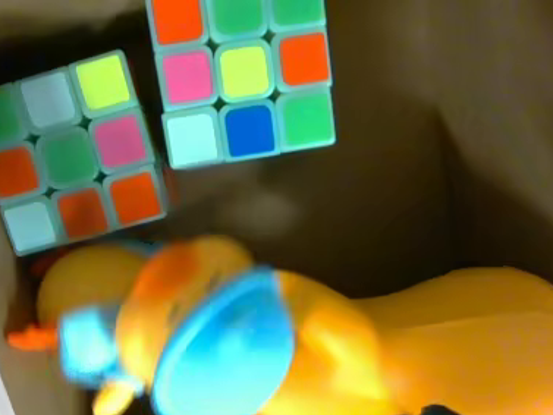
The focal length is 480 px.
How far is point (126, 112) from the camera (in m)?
0.16
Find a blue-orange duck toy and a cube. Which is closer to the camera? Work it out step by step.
Blue-orange duck toy: pixel (204, 330), depth ≈ 13.8 cm
Cube: pixel (68, 162), depth ≈ 16.0 cm
Compare the depths: 13.8 < 16.0
Answer: blue-orange duck toy
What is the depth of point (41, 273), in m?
0.17
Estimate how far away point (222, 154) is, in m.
0.16
